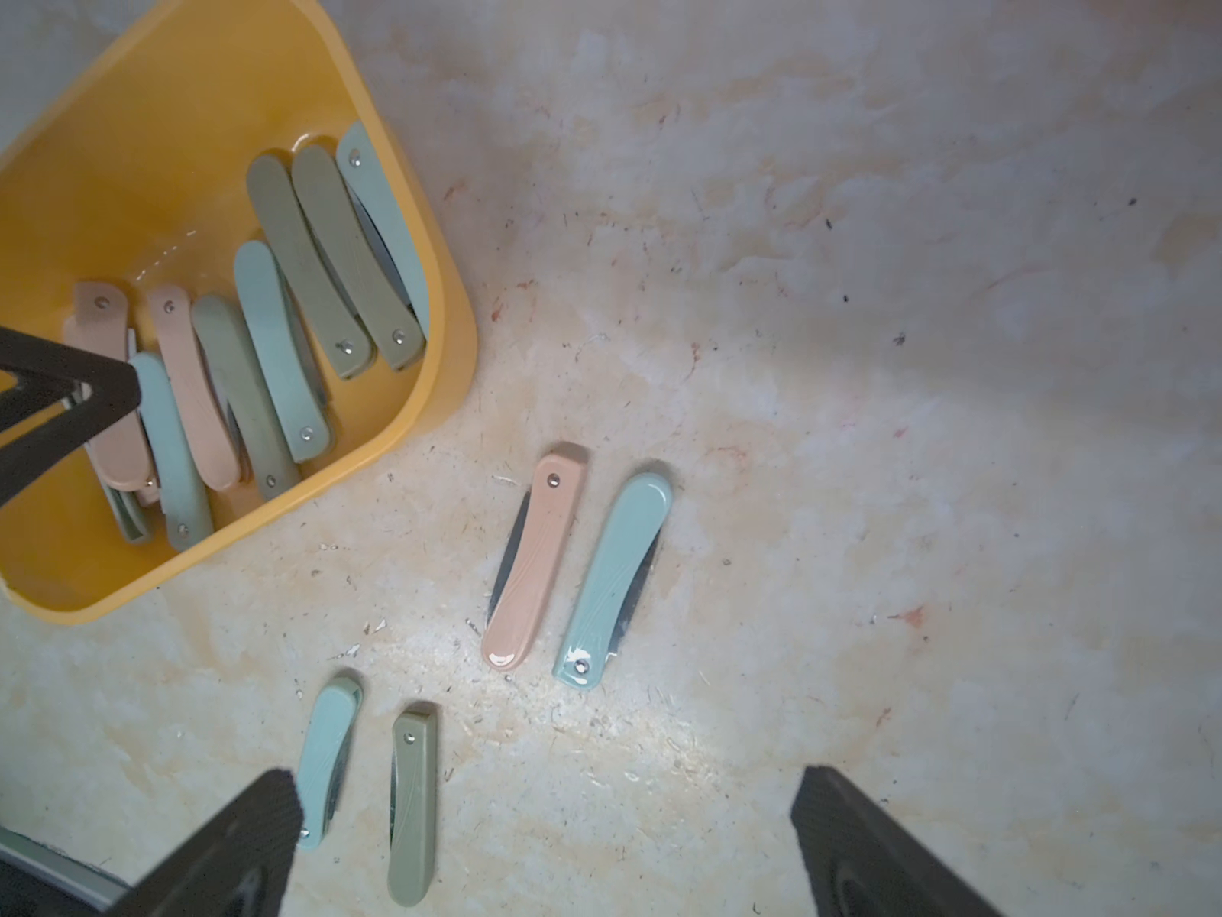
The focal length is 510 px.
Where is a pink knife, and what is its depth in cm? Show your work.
Location: (530, 556)
Edge pixels: (500, 670), (569, 444)
Span in the image = sqrt((569 - 500)^2 + (670 - 444)^2) = 236 px
Physical span: about 10.3 cm
Distance = focal length * physical span / span in the image = 510 * 10.3 / 236 = 22.3 cm
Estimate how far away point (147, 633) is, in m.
0.29
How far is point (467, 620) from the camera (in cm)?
25.1
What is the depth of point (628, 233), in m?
0.21
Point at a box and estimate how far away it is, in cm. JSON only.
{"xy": [89, 158], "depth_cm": 20.6}
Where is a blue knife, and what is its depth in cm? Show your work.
Location: (612, 580)
Edge pixels: (569, 684), (656, 470)
Span in the image = sqrt((656 - 569)^2 + (684 - 470)^2) = 231 px
Physical span: about 9.8 cm
Distance = focal length * physical span / span in the image = 510 * 9.8 / 231 = 21.6 cm
